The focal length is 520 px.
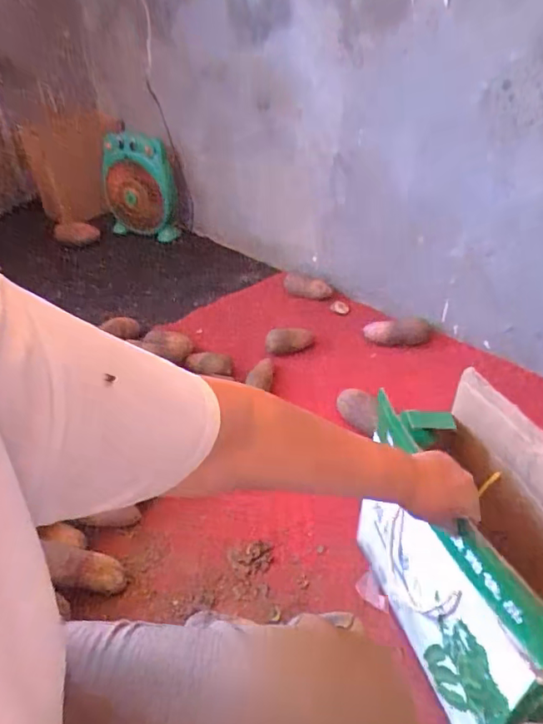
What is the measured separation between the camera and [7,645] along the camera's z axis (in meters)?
0.233

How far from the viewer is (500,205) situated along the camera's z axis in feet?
3.470

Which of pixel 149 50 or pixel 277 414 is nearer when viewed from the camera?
pixel 277 414

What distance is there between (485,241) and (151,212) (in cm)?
99.5

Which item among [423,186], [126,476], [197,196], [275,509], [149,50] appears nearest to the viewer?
[126,476]

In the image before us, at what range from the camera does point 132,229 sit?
1.687 meters

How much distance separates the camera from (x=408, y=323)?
133.0 cm

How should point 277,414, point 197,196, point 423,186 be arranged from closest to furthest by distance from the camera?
point 277,414 < point 423,186 < point 197,196

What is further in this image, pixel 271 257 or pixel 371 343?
pixel 271 257

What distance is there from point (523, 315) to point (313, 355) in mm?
503

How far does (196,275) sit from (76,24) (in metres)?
0.756

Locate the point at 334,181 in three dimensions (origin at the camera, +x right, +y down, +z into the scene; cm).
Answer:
(16.4, -47.1, 134.6)

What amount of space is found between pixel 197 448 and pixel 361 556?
0.634 meters

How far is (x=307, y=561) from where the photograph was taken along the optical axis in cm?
88.4

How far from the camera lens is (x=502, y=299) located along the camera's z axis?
1.218m

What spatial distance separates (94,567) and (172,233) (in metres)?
1.126

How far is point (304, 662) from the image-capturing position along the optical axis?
1.147 feet

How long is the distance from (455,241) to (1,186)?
4.766 ft

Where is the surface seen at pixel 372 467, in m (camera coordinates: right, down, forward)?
(0.091, 0.095, 0.467)

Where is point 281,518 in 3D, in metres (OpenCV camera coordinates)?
(0.019, 0.284, 0.936)

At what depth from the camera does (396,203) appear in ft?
4.139

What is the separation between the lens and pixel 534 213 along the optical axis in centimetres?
103.5
